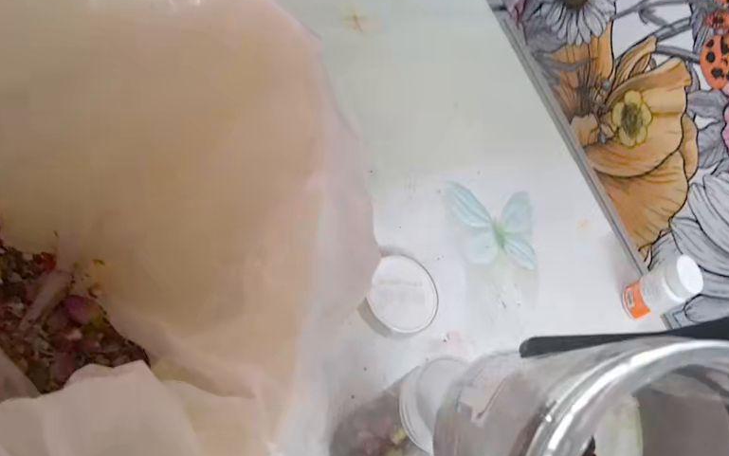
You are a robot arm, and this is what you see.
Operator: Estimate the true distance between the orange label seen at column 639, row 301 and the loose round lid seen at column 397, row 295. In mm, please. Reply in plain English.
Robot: I get 290 mm.
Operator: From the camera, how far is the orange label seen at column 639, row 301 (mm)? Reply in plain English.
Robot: I'd estimate 645 mm.
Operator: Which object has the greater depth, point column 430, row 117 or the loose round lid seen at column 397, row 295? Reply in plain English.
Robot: Point column 430, row 117 is the more distant one.
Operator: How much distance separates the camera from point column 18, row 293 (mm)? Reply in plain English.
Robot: 390 mm or so.
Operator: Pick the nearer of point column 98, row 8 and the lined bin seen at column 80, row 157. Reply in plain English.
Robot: It looks like point column 98, row 8 is nearer.
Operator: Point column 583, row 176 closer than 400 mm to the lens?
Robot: No
